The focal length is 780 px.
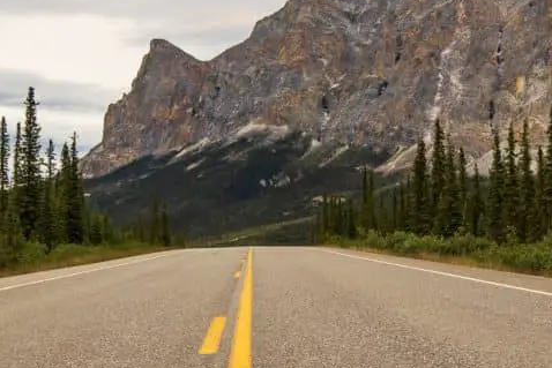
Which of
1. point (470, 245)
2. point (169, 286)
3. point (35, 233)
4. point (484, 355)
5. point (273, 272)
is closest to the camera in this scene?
point (484, 355)

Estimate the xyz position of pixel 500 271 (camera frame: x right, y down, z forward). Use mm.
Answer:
(6652, 2601, 22772)

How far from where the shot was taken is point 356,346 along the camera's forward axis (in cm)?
762

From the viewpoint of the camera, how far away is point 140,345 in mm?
8022

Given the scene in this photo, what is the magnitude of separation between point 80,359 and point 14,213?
62001 millimetres

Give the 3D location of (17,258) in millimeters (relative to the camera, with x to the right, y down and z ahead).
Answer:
(-12811, 3679, 40846)

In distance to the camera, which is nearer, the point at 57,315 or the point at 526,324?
the point at 526,324

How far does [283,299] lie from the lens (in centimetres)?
1275

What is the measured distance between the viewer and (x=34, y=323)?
1030 centimetres

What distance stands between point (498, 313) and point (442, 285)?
5026 mm

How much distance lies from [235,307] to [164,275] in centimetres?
928

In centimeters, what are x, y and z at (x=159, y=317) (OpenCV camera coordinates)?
(-148, 172, 1047)

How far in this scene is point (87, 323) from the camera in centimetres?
1010

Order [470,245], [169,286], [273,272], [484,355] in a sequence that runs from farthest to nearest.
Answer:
[470,245]
[273,272]
[169,286]
[484,355]

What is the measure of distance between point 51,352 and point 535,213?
71.7 meters

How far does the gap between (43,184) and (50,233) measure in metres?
10.3

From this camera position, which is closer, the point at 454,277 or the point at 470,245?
the point at 454,277

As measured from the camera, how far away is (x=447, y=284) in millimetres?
15614

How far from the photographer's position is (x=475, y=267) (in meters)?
26.4

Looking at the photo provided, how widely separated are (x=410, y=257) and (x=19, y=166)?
1856 inches

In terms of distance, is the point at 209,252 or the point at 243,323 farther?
the point at 209,252

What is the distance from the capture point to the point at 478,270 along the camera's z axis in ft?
75.7

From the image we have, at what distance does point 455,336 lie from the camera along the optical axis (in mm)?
8209
